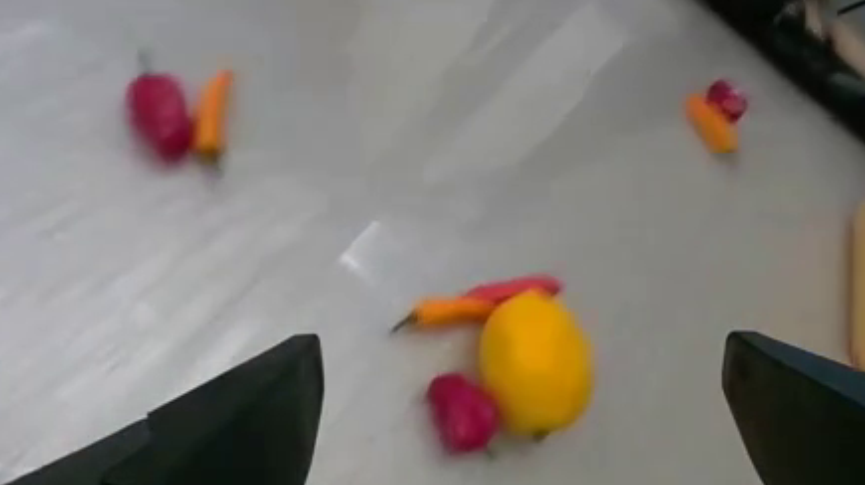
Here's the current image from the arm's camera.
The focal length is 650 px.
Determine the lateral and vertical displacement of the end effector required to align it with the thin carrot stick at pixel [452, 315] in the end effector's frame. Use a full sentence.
In the end effector's frame, pointing the fingers straight at the thin carrot stick at pixel [452, 315] calls for a shift of 0.015 meters to the left and 0.078 meters down.
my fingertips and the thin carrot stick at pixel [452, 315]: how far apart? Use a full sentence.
The Euclidean distance from the gripper fingertips to the thin carrot stick at pixel [452, 315] is 0.207 meters.
